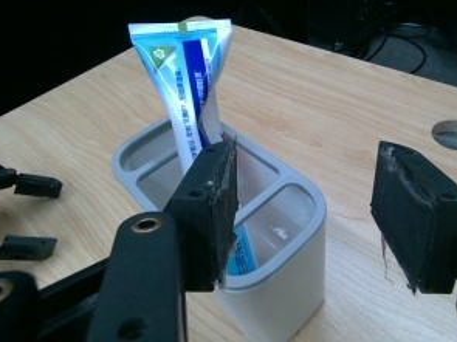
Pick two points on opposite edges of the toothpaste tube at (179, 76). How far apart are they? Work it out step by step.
Real span ≈ 8.2 cm
Edge pixels: (179, 23), (179, 161)
Span in pixels = 161 - 23 = 138 px
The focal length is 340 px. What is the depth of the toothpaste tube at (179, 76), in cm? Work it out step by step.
Distance = focal length * real span / span in pixels = 340 * 8.2 / 138 = 20.2 cm
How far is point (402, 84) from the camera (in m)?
0.44
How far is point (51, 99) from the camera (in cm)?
51.1
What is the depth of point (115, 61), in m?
0.57
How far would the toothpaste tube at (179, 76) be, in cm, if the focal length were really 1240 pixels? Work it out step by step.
Distance = focal length * real span / span in pixels = 1240 * 8.2 / 138 = 73.7 cm
